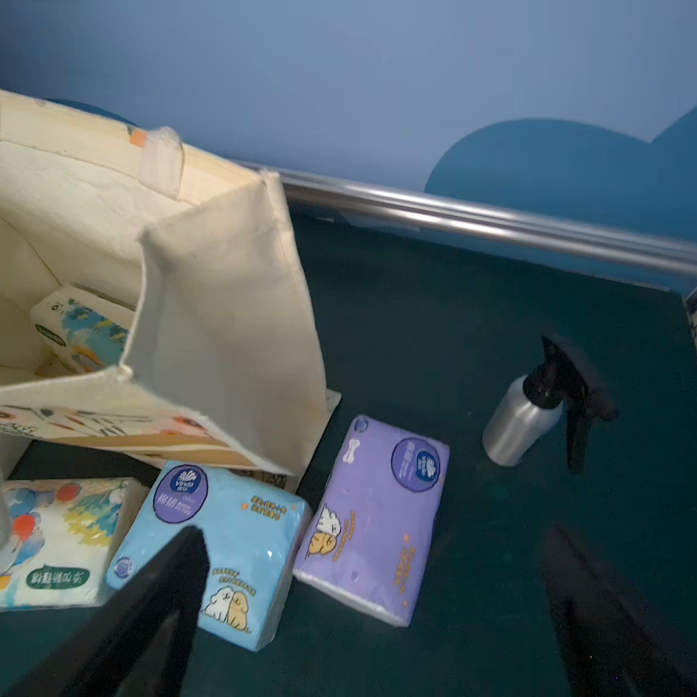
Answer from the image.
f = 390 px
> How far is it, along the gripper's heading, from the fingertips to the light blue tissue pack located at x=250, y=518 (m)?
0.173 m
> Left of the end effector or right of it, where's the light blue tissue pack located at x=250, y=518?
left
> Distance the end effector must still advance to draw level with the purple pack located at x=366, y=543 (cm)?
16.0 cm
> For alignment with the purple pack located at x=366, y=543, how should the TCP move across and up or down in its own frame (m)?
0.003 m to the left / 0.202 m down
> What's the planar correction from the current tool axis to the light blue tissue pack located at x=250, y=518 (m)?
0.102 m to the left / 0.191 m down
